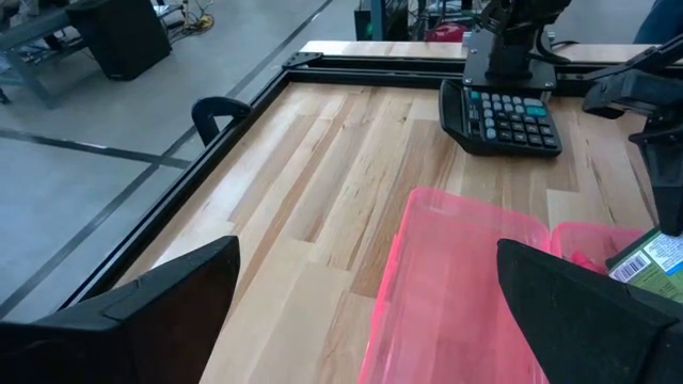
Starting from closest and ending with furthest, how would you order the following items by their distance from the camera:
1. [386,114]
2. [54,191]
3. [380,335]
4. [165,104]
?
[380,335] → [386,114] → [54,191] → [165,104]

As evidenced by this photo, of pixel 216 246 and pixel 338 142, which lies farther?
pixel 338 142

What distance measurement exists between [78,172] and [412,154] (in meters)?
2.306

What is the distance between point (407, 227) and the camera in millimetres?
349

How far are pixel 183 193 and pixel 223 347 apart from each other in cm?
21.0

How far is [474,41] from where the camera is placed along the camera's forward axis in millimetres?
593

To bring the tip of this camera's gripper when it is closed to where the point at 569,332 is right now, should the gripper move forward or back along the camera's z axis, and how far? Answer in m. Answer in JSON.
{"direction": "back", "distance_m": 0.032}

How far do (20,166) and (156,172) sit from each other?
1008 mm

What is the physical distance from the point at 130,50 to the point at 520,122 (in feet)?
10.776

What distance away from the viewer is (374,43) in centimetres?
67.7

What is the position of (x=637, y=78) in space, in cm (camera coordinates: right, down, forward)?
(20.1, -8.0, 23.3)

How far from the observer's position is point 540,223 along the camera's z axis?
0.332 meters

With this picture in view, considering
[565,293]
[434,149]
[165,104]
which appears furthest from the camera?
[165,104]

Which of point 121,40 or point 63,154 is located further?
point 121,40

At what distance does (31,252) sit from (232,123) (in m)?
1.739

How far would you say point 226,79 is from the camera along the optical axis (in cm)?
267.5

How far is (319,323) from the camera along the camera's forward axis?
0.290m

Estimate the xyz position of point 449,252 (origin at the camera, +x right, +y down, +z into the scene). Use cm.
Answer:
(9.9, 5.3, 32.3)

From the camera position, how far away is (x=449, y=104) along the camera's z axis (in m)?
0.446

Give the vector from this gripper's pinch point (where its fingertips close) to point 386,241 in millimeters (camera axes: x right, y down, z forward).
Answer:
(32, 27, 231)

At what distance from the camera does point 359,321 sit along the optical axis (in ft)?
0.939

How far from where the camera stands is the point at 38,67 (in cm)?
281.3

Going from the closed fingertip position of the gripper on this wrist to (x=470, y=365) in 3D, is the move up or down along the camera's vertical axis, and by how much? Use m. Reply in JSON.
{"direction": "down", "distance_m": 0.106}

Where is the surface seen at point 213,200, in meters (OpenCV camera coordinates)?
(-0.157, 0.006, 0.417)

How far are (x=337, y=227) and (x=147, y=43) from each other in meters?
3.371

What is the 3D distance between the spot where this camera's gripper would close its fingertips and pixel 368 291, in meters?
0.207
